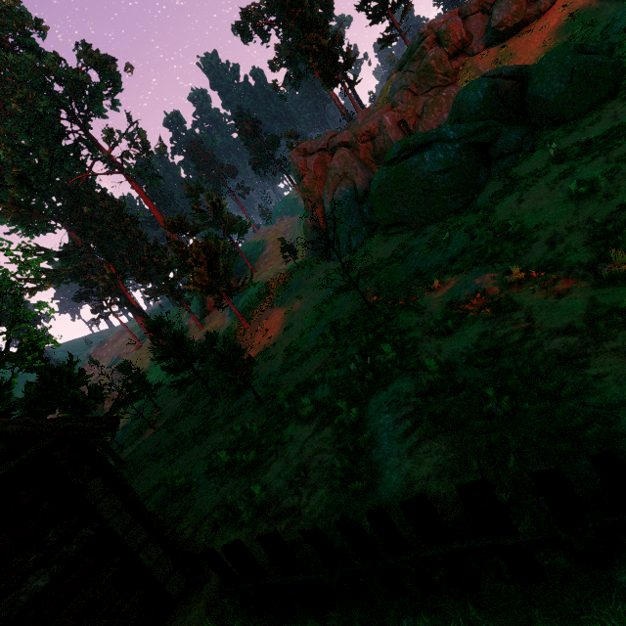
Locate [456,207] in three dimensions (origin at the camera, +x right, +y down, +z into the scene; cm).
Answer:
(785, -576, 1716)

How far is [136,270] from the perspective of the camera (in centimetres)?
4891

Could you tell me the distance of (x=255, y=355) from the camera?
75.2 feet

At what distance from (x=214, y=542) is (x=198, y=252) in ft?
72.6

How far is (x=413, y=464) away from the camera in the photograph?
17.1 feet

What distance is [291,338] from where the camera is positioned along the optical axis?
2003 centimetres

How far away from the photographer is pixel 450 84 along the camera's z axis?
1037 inches

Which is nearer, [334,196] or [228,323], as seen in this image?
[334,196]

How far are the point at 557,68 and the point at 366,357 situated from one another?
61.5 feet

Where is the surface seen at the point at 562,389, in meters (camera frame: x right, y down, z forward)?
(3.82, 1.17, 4.78)

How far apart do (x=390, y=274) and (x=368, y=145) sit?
19515 millimetres

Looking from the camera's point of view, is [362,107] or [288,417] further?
[362,107]

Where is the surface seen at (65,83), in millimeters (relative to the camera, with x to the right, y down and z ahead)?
(-34856, -32244, 44000)

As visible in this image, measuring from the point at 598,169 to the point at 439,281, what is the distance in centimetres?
594

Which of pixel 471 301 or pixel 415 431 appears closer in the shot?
pixel 415 431

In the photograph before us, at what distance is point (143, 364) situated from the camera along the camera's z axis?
175 ft

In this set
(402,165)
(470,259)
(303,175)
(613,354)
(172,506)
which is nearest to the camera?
(613,354)

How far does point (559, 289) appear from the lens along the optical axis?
7.35 m

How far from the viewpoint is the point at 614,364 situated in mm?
4641

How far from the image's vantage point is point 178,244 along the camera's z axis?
2630 cm

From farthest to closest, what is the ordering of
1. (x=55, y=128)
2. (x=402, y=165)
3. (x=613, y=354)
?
(x=55, y=128), (x=402, y=165), (x=613, y=354)

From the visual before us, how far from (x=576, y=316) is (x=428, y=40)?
31.0 meters

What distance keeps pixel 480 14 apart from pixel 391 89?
8.43 metres
